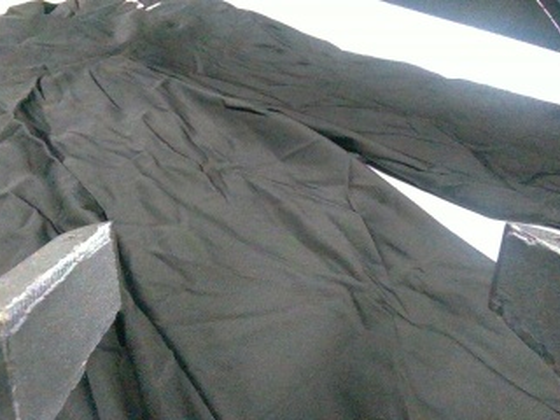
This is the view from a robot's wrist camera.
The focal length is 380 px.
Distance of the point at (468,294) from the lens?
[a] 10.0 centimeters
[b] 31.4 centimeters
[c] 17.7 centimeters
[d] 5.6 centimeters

c

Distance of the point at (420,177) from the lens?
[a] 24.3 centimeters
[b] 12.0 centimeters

a

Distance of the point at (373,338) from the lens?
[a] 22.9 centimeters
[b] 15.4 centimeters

b

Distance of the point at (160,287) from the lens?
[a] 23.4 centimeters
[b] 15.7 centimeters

b

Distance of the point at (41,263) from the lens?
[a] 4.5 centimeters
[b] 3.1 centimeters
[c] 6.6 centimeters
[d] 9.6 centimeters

c

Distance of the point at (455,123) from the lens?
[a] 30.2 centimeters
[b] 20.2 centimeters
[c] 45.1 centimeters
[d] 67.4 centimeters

a

